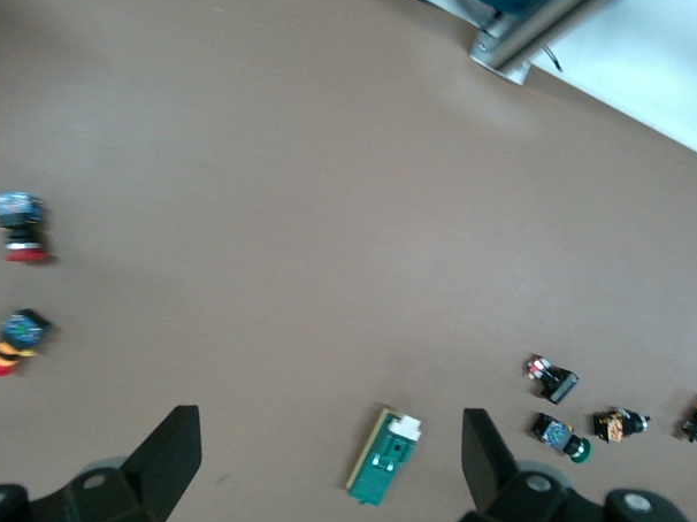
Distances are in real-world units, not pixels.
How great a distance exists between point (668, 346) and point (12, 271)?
2.991 ft

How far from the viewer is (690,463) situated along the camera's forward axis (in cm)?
68.4

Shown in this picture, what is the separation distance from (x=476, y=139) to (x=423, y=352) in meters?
0.301

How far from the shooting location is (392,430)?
0.565m

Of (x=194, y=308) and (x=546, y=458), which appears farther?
(x=546, y=458)

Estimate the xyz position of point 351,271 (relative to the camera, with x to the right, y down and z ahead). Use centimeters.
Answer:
(0.4, 1.5, 59.3)

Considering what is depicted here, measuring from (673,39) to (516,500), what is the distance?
2.653 ft

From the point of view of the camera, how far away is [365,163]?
0.588m

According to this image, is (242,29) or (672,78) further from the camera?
(672,78)

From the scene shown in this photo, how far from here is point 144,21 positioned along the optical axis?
540mm

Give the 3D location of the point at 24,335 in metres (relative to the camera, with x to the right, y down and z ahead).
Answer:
(-0.370, 0.085, 0.513)

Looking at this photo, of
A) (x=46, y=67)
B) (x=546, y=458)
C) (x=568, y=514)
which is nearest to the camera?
(x=568, y=514)

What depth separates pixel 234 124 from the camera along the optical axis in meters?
0.562

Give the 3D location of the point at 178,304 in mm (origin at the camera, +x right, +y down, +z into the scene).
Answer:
(-213, 54, 564)

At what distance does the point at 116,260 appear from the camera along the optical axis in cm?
55.1

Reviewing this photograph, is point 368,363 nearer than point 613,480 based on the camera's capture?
Yes

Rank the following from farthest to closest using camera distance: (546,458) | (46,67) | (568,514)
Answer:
(546,458) > (46,67) > (568,514)

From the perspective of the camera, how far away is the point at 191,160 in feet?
1.827

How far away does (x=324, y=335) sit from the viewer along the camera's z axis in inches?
23.34

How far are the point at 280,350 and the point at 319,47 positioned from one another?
0.393 m

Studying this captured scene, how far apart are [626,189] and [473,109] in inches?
10.34

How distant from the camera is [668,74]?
2.138 feet

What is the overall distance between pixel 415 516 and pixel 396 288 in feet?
1.082
